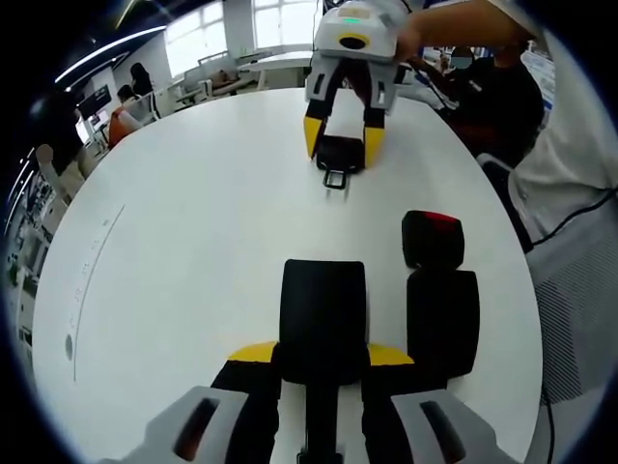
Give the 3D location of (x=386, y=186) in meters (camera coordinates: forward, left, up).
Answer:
(0.203, -0.075, 0.065)

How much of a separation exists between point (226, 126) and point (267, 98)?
0.165 meters

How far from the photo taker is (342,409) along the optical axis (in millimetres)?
98

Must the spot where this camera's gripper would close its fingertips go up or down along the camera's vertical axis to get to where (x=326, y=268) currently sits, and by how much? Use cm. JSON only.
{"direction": "up", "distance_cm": 4.7}

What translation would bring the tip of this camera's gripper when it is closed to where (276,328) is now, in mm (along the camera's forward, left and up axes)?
(14, 31, 4)

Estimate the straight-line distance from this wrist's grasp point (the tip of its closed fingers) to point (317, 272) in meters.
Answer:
0.045

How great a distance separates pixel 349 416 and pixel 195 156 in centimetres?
36.4

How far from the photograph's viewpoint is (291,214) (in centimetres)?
18.3

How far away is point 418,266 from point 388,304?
3.5cm

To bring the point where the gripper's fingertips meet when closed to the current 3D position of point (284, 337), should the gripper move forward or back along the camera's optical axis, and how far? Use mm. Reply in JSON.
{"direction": "back", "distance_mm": 21}

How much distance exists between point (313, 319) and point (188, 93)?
11.385 feet

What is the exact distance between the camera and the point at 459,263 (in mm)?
128

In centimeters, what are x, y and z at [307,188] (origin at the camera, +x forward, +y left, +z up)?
(20.1, 0.9, 5.9)

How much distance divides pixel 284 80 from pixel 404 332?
281.7 centimetres

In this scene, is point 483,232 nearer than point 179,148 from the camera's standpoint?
Yes

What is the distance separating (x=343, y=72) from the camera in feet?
0.570

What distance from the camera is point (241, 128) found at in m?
0.294

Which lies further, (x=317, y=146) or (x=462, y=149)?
(x=462, y=149)

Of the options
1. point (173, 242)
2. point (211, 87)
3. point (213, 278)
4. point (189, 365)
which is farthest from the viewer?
point (211, 87)

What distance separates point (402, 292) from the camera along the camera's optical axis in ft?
0.463

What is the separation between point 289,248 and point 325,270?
59 millimetres

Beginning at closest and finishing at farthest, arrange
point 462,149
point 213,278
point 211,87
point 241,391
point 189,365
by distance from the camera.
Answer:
point 241,391 → point 189,365 → point 213,278 → point 462,149 → point 211,87

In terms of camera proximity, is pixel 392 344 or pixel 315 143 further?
pixel 315 143

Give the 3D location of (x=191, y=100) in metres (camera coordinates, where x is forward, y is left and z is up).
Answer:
(2.032, 1.881, 2.214)

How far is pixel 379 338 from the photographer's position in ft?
0.407

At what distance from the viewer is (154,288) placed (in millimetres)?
143

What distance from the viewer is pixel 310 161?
0.226m
